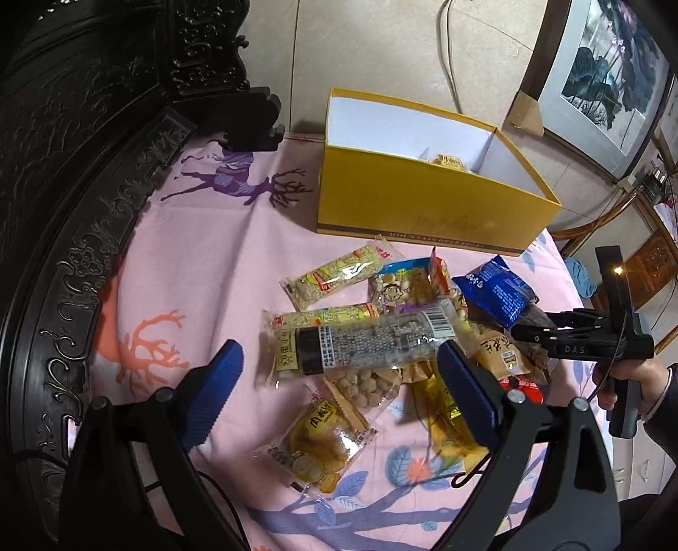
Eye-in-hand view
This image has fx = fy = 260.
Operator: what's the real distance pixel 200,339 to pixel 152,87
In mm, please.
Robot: 374
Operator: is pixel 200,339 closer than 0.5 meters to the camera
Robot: Yes.
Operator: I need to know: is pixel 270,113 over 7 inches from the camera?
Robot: Yes.
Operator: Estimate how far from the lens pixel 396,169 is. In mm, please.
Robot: 236
